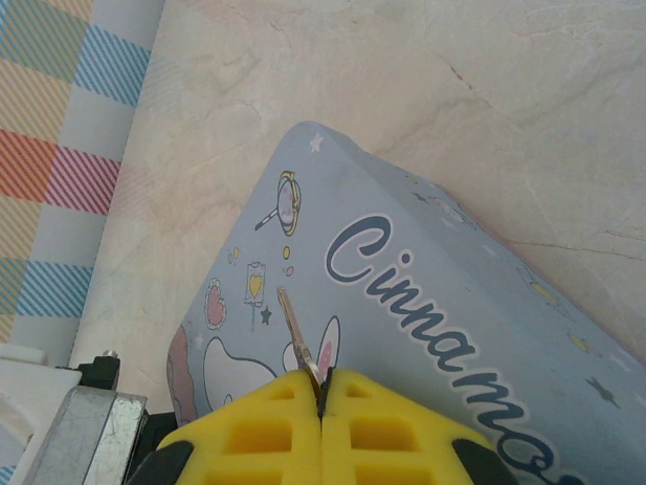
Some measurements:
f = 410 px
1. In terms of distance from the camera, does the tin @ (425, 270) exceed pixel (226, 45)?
no
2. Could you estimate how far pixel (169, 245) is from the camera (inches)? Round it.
15 inches
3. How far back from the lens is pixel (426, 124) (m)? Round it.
0.19 meters
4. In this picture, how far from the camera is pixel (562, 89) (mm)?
149 millimeters
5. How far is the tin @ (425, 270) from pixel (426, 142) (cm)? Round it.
11 centimeters
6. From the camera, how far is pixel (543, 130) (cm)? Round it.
15 centimeters
